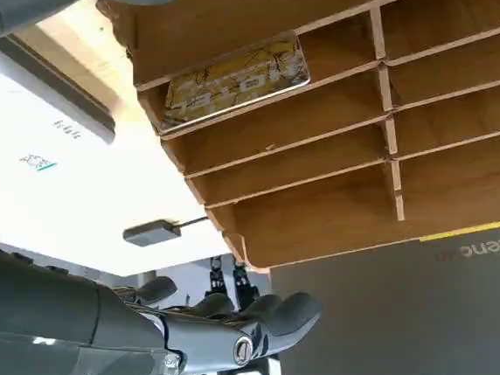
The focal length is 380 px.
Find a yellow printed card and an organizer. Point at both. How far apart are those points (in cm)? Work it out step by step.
Yellow printed card: pixel (235, 80), depth: about 13.7 cm
Organizer: pixel (406, 144), depth: about 18.5 cm
Offset across the image: about 8.8 cm
Depth offset = 18.5 - 13.7 = 4.8 cm
Straight-line distance = sqrt(offset across the image^2 + depth offset^2) = sqrt(8.8^2 + 4.8^2) = 10.0 cm
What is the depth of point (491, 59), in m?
0.16
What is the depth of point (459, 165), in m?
0.22
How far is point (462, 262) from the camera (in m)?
0.32
